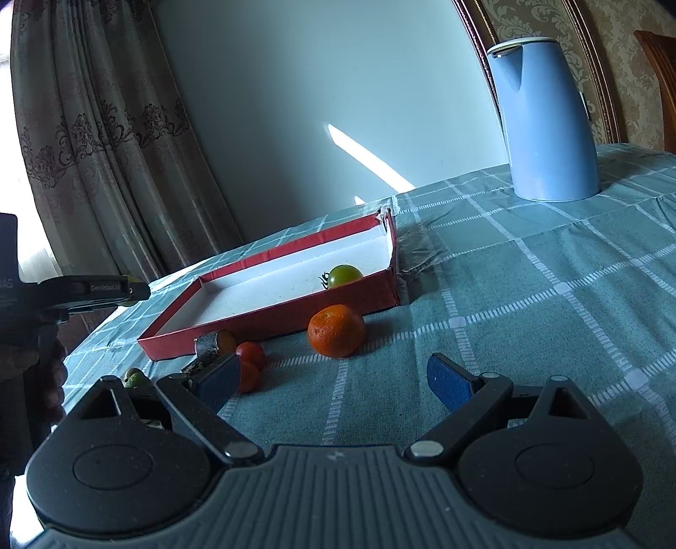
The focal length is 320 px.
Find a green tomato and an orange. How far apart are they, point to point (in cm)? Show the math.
Green tomato: at (339, 271), depth: about 29.6 cm
Orange: at (336, 330), depth: about 22.6 cm
Offset across the image: about 4.5 cm
Depth offset = 29.6 - 22.6 = 7.0 cm
Distance = sqrt(offset across the image^2 + depth offset^2) = sqrt(4.5^2 + 7.0^2) = 8.3 cm
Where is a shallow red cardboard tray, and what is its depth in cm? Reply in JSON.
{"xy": [268, 294], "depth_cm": 39.4}
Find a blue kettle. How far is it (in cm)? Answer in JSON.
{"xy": [543, 111], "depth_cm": 29.4}
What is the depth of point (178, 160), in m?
1.198
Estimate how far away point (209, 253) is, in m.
1.331
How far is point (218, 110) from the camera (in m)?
1.178
